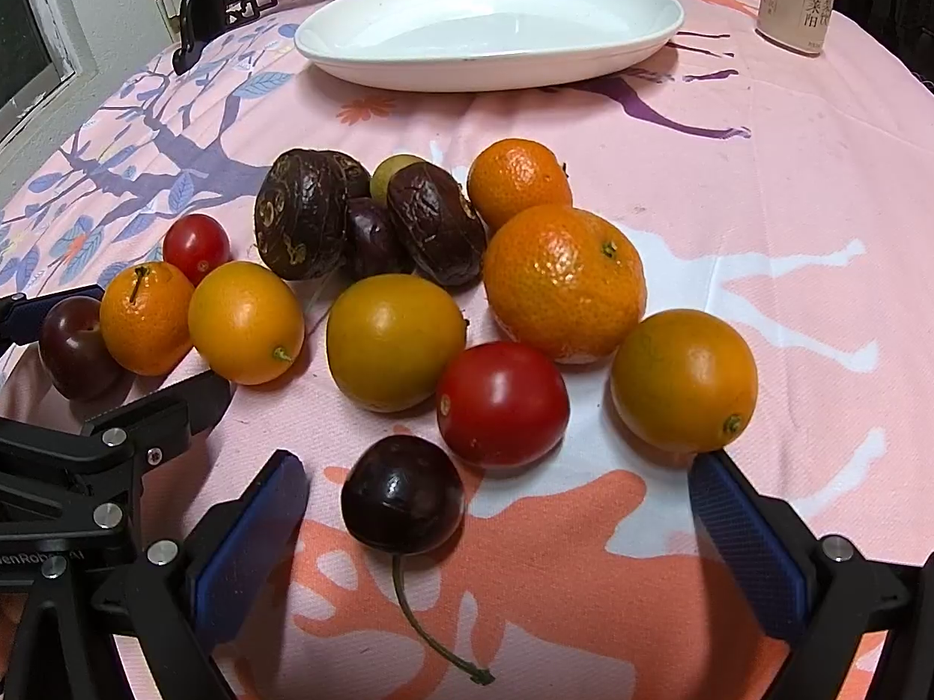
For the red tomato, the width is 3 centimetres.
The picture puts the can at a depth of 25 centimetres.
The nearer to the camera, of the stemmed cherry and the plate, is the stemmed cherry.
